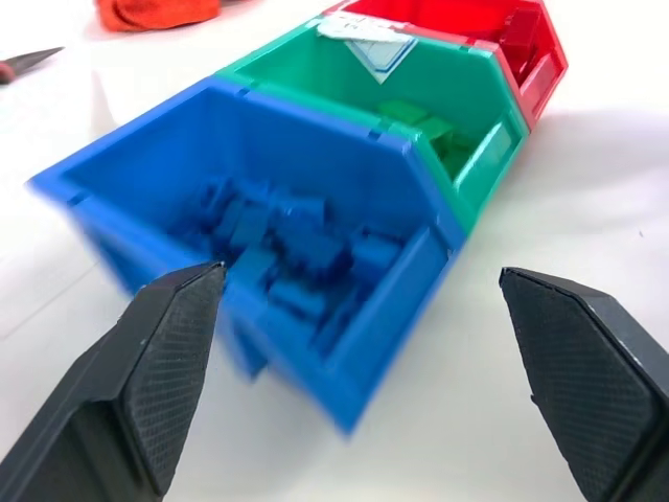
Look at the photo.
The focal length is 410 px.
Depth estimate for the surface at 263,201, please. About 25.4 centimeters
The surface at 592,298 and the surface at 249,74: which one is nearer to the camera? The surface at 592,298
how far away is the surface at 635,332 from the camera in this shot About 6.6 centimeters
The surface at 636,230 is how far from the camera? About 25.9 centimeters
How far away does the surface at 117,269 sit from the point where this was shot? About 22.8 centimeters
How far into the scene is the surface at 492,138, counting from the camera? About 26.0 centimeters
